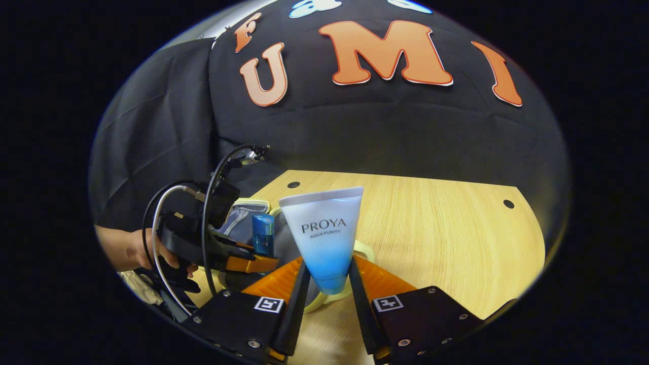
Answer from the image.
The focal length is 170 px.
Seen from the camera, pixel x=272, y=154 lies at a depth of 72.2cm.
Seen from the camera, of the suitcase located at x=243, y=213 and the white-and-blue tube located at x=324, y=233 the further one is the suitcase.
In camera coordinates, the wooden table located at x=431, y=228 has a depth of 33.3cm.
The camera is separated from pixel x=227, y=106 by 62.4cm.
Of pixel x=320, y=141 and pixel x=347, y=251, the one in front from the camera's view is pixel x=347, y=251.
